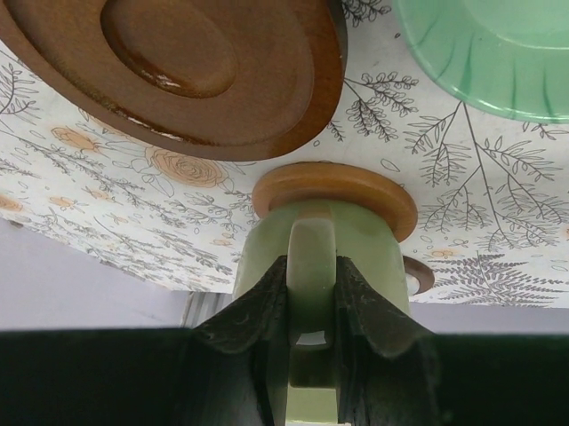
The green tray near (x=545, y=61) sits four inches from the gripper's fingertips.
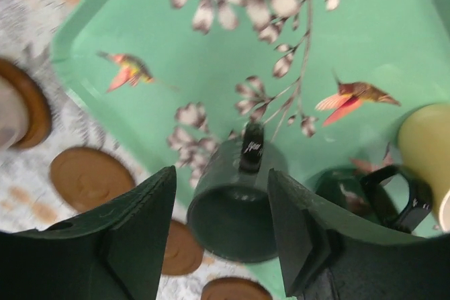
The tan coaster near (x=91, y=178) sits ten inches from the gripper's fingertips.
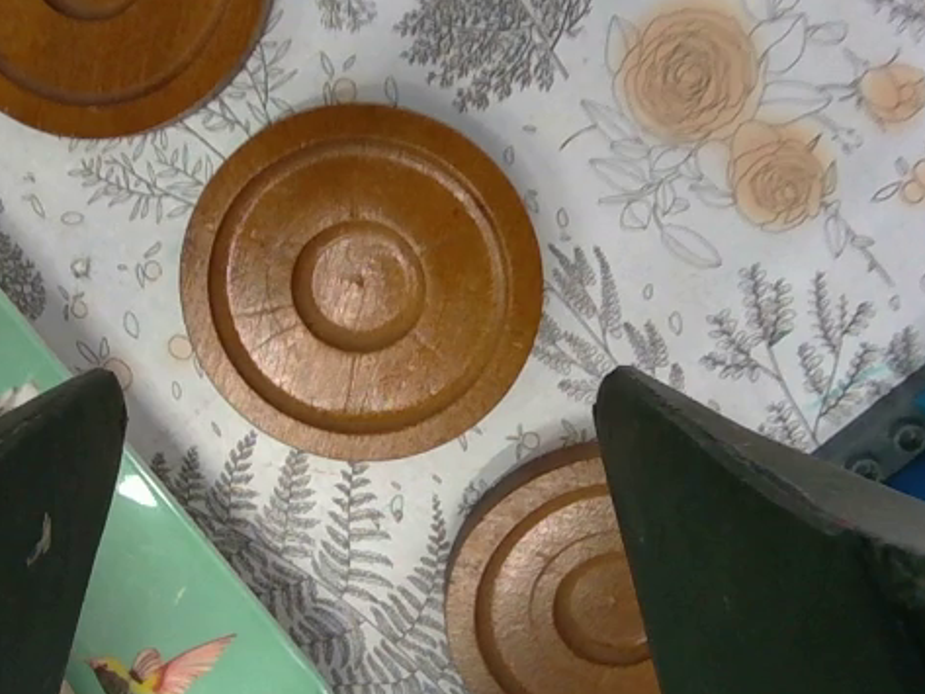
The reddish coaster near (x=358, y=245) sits four inches from the gripper's fingertips.
